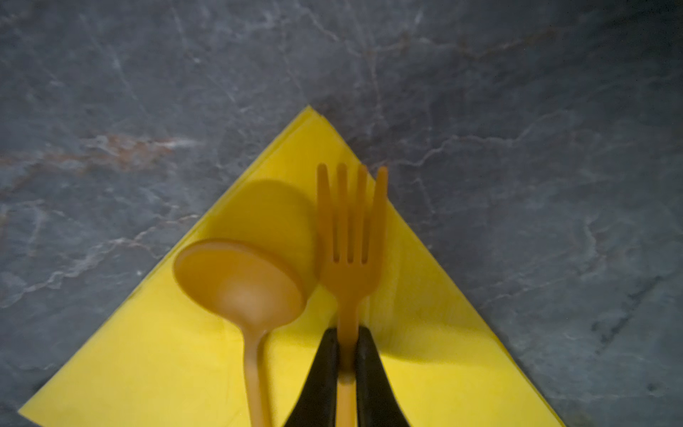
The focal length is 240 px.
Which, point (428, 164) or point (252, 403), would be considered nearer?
point (428, 164)

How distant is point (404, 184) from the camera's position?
0.08 metres

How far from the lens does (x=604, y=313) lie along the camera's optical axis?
3.46 inches

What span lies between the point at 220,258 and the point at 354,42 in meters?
0.07

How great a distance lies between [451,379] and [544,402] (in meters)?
0.04

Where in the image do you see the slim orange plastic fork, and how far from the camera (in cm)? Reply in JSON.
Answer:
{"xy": [349, 281], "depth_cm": 8.0}

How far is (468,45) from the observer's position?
63mm

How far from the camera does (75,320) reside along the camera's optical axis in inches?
4.07

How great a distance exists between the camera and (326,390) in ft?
0.21

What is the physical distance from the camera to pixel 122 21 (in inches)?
2.58

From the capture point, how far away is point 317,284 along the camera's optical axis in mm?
86

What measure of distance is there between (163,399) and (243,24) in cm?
15.3

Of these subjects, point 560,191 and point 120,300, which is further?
point 120,300

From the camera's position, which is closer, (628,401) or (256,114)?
(256,114)

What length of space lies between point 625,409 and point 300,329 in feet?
0.47

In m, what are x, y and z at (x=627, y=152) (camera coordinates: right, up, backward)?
(0.082, 0.014, -0.069)

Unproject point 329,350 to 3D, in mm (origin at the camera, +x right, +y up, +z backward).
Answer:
(-5, -44, -79)

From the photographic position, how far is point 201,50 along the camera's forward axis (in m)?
0.07

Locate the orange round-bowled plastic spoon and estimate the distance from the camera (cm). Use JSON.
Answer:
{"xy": [241, 281], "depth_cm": 7.7}
